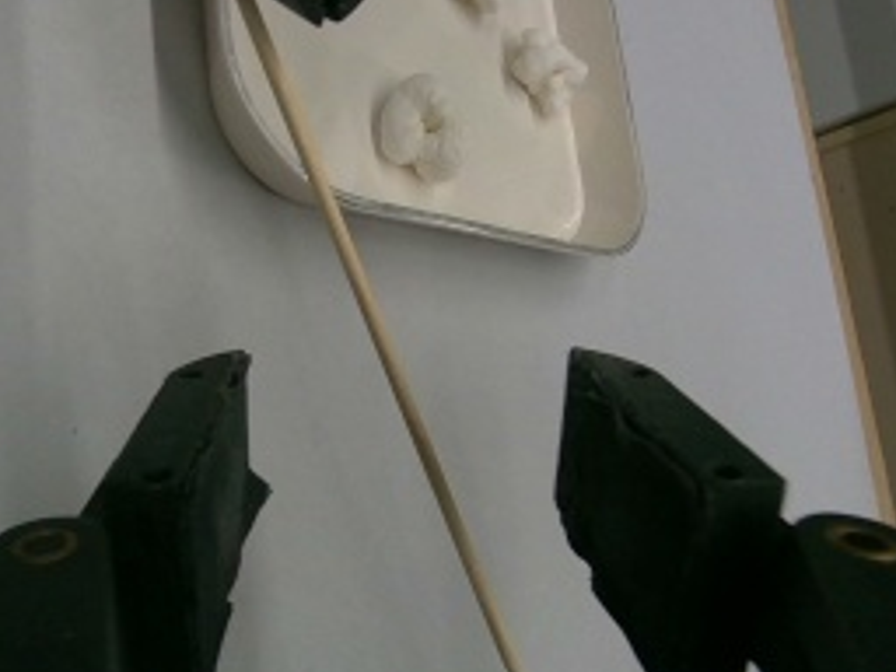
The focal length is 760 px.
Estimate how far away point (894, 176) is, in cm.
127.9
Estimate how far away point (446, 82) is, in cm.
20.9
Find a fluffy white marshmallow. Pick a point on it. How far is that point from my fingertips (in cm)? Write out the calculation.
Where the fingertips would meet: at (401, 404), depth ≈ 11.2 cm
Fluffy white marshmallow: at (418, 117), depth ≈ 18.3 cm
Forward = object depth - fingertip depth = 18.3 - 11.2 = 7.1 cm
Right of the fingertips ≈ 1.0 cm
Down from the fingertips ≈ -6.5 cm
Distance = √(forward² + right² + down²) = √(7.1² + 1.0² + (-6.5)²) = 9.7 cm
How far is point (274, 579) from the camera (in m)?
0.147
